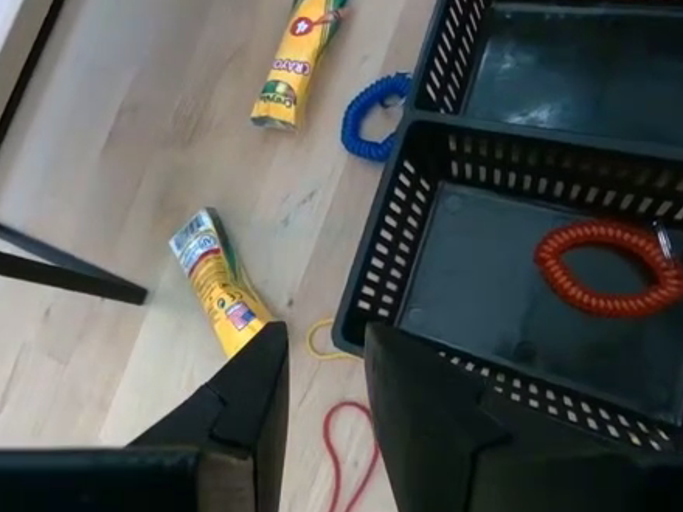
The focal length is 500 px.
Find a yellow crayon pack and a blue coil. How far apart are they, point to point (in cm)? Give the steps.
Yellow crayon pack: pixel (224, 295), depth ≈ 27.4 cm
Blue coil: pixel (367, 115), depth ≈ 29.7 cm
Offset across the image ≈ 13.3 cm
Depth offset = 29.7 − 27.4 = 2.3 cm
Total distance = √(offset across the image² + depth offset²) = √(13.3² + 2.3²) = 13.5 cm
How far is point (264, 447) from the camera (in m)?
0.068
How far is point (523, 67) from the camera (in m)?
0.265
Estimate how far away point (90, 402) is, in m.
0.331
